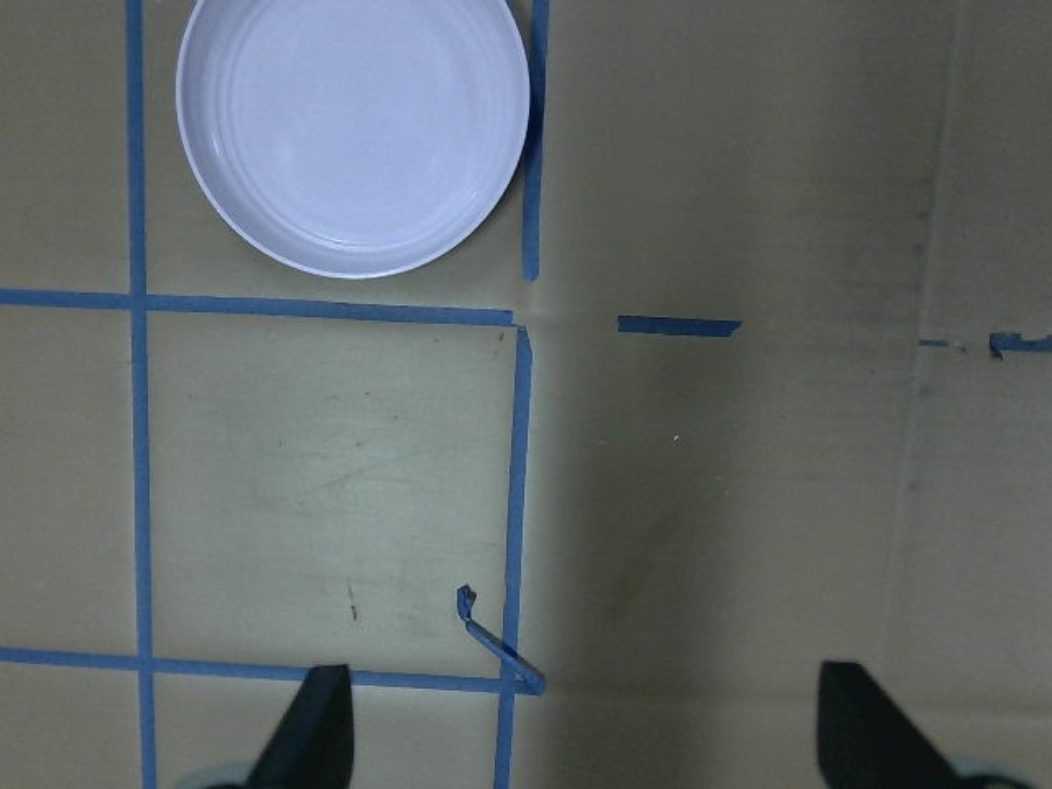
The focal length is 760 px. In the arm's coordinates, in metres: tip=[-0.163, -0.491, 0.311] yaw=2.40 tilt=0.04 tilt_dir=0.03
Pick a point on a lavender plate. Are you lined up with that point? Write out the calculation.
Lavender plate: at (355, 132)
Going straight down, the gripper lands at: (565, 420)
Offset right in the picture: about -0.123 m
Offset up in the picture: about 0.175 m
Picture right, in the arm's axes = (cos(yaw), sin(yaw)) = (cos(2.40), sin(2.40)) = (-0.737, 0.675)
Picture up, in the arm's axes = (-sin(yaw), cos(yaw)) = (-0.675, -0.737)
Move = offset right * picture right + offset up * picture up = -0.123 * (-0.737, 0.675) + 0.175 * (-0.675, -0.737) = (-0.027, -0.212) m
New position = tip + move = (-0.163, -0.491) + (-0.027, -0.212) = (-0.190, -0.703) m
Distance to move = sqrt((-0.027)^2 + (-0.212)^2) = 0.214 m
Lined up (within 0.02 m)? 0.214 >= 0.02, so no
